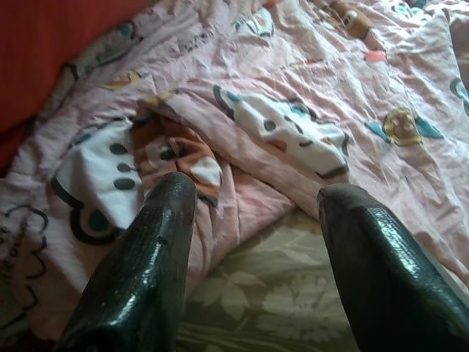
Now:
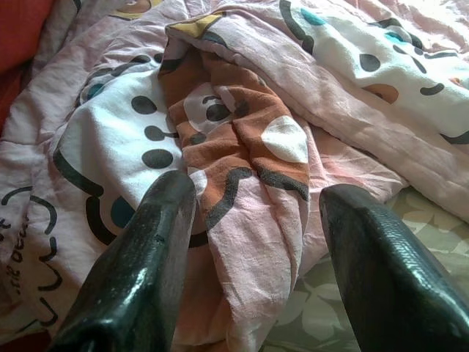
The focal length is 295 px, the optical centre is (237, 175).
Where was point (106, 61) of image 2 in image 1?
[94, 118]
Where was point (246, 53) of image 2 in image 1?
[187, 118]
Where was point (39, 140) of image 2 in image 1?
[37, 172]
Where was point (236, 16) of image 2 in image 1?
[184, 94]
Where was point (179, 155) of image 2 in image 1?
[139, 182]
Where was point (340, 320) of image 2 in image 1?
[248, 299]
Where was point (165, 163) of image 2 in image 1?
[129, 187]
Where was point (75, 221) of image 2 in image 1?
[61, 226]
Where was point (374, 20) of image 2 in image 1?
[286, 98]
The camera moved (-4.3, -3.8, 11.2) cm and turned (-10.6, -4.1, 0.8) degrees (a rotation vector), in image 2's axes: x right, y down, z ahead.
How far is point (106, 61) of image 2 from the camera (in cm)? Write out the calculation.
In image 1: (94, 118)
Lens distortion: small
Without the rotation = (94, 118) rotated by (10.6, 4.1, -0.8) degrees = (111, 63)
Parallax in x = 111 - 106 = 5 px, too small to triangulate
Depth: about 28.7 cm
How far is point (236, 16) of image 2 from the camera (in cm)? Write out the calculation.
In image 1: (184, 94)
Lens distortion: small
Without the rotation = (184, 94) rotated by (10.6, 4.1, -0.8) degrees = (201, 33)
Parallax in x = 201 - 236 = -35 px
Pixels from centre = 201 - 237 = -36 px
Depth = (focal length * move right - pixels from centre * move ahead) / parallax = (295 * (-4.3) - (-36) * 11.2) / (-35) = (-1268.5 - (-403.2)) / (-35) = -865.3 / (-35) = 24.7 cm
